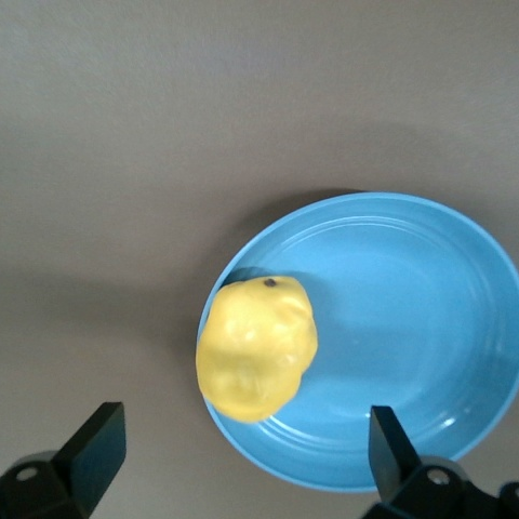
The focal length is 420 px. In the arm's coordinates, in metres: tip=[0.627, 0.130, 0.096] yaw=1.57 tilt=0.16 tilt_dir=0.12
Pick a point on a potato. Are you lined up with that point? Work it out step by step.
Potato: at (257, 348)
Where the gripper would land: (253, 363)
Offset right in the image: about 0.002 m
Offset up in the image: about 0.007 m
Image right, in the arm's axes = (cos(yaw), sin(yaw)) = (cos(1.57), sin(1.57)) = (0.001, 1.000)
Image up, in the arm's axes = (-sin(yaw), cos(yaw)) = (-1.000, 0.001)
Move = offset right * image right + offset up * image up = 0.002 * (0.001, 1.000) + 0.007 * (-1.000, 0.001) = (-0.007, 0.002) m
Target = tip + move = (0.627, 0.130) + (-0.007, 0.002) = (0.620, 0.132) m
Length of the move = sqrt((-0.007)^2 + 0.002^2) = 0.007 m
Lined up (within 0.02 m)? 0.007 < 0.02, so yes
